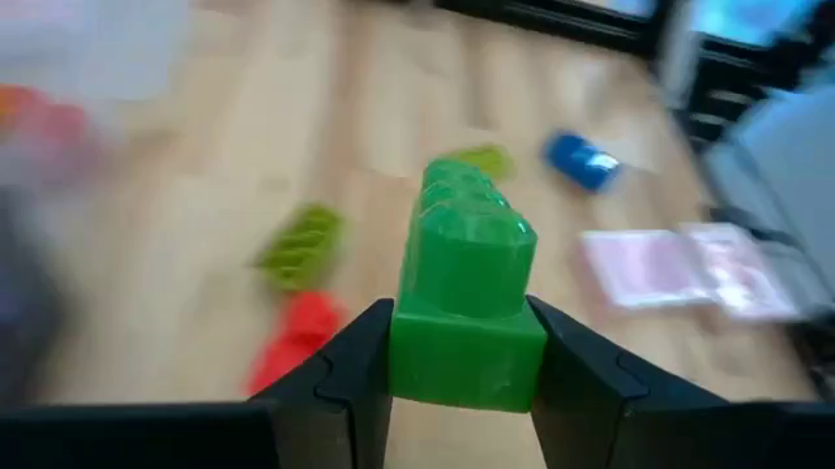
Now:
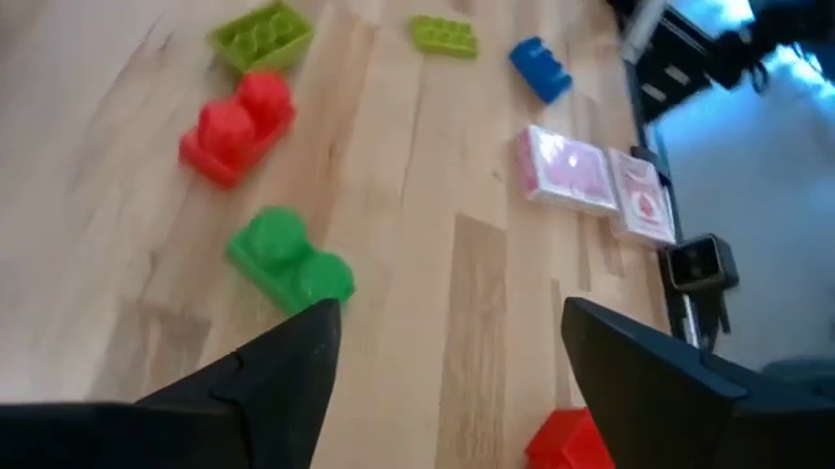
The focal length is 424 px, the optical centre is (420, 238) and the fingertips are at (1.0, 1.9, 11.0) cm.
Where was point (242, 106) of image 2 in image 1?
[298, 343]
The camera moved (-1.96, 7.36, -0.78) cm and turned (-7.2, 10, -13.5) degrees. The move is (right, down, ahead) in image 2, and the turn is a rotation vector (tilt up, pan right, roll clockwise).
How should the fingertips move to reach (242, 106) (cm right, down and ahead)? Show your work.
Same point in image 1: (298, 343)
Lens distortion: small
Without the rotation = (298, 343) rotated by (7.2, -10, 13.5) degrees = (200, 252)
Parallax in y = 252 - 106 = 146 px
Pixels from centre = 252 - 238 = 14 px
Depth = (focal length * move down - pixels from centre * move ahead) / parallax = (424 * 7.36 - 14 * (-0.78)) / 146 = (3120.64 - (-10.92)) / 146 = 3131.56 / 146 = 21.4 cm
Right of the camera = (x - centre x) * depth / focal length = (242 - 420) * 21.4 / 424 = -9.0 cm
Down from the camera = (y - centre y) * depth / focal length = (106 - 238) * 21.4 / 424 = -6.7 cm
Offset = (right, down, depth) - fingertips = (-9.0, -6.7, 21.4) - (1.0, 1.9, 11.0) = (-10.0, -8.6, 10.4) cm
Would closing now pinch that exact spot? no
